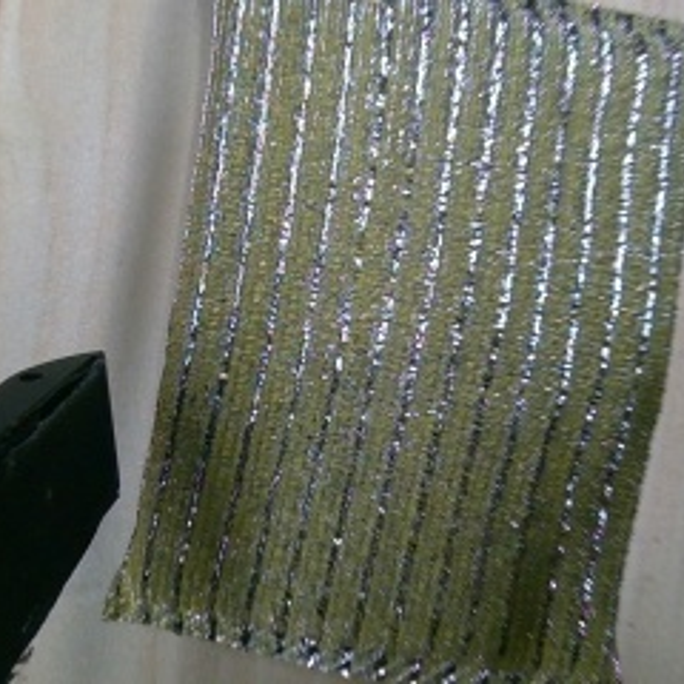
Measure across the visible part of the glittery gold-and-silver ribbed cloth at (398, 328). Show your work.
Real size ≈ 9.7 cm
Edges: (178, 293), (662, 372)
Size in pixels = √((662 - 178)² + (372 - 293)²) = 490 px
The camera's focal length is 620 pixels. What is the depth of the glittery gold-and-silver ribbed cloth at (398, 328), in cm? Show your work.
Depth = focal length × real size / size in pixels = 620 × 9.7 / 490 = 12.3 cm
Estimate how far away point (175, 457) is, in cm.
12.1
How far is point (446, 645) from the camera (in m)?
0.122
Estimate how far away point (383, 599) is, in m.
0.122
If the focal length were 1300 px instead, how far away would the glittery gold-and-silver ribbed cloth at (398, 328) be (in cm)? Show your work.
Depth = focal length × real size / size in pixels = 1300 × 9.7 / 490 = 25.7 cm
